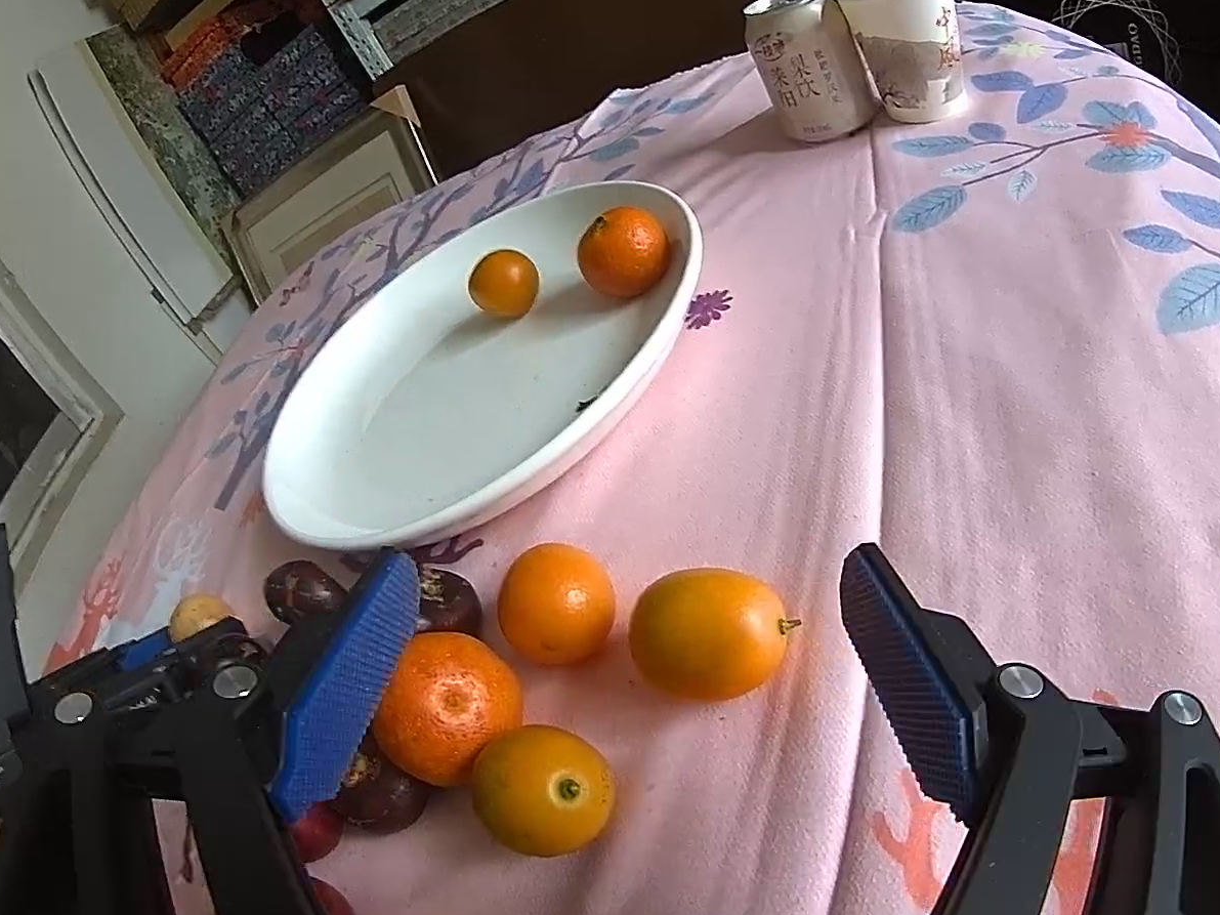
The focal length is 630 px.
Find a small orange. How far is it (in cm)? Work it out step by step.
Location: (556, 600)
Edges: (498, 604), (615, 604)
Apparent size = 615 - 498 = 117 px
Actual size ≈ 3.4 cm
Distance from the camera = focal length × actual size / apparent size = 630 × 3.4 / 117 = 18.3 cm
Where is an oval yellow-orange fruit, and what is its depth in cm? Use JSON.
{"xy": [710, 628], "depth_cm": 14.2}
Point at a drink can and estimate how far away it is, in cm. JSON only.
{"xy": [801, 45], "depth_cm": 31.2}
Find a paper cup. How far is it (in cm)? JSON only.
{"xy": [903, 17], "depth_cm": 26.9}
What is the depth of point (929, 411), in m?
0.186
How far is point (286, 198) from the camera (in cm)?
126.7
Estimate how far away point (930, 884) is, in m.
0.093
